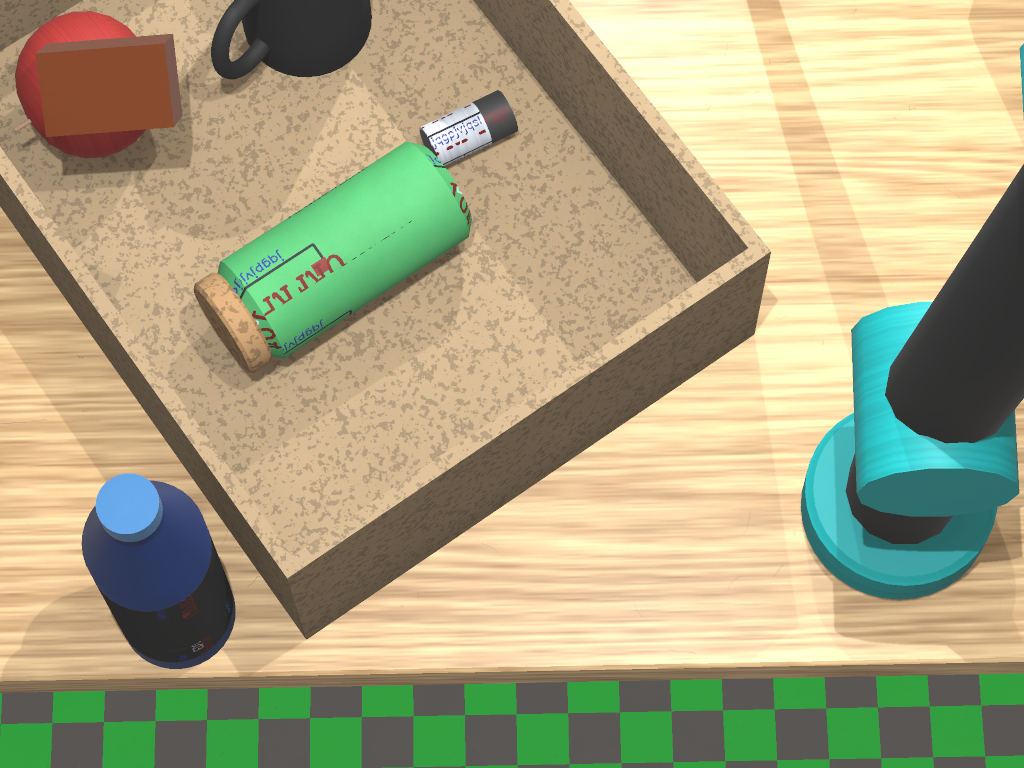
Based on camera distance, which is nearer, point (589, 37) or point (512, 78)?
point (589, 37)

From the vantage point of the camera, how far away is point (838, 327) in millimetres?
1554

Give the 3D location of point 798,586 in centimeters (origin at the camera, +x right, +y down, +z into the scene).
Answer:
(15.4, 10.9, 150.4)

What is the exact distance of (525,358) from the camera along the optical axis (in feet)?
5.07

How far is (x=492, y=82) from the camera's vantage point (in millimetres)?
1604

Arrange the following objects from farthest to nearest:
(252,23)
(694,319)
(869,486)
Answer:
(252,23)
(694,319)
(869,486)

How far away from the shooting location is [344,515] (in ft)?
4.98

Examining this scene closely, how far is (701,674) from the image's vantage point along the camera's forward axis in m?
1.50

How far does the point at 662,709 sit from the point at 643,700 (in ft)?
0.06

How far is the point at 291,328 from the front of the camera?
1.50 metres

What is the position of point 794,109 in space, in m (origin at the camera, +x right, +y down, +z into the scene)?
(0.161, -0.157, 1.600)

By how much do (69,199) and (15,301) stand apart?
67 mm

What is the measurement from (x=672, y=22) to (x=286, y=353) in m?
0.31

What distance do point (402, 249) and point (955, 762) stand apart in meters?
0.92

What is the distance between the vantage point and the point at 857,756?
2242 millimetres

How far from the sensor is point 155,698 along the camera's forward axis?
226.4 centimetres

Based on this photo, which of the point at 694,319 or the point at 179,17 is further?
the point at 179,17
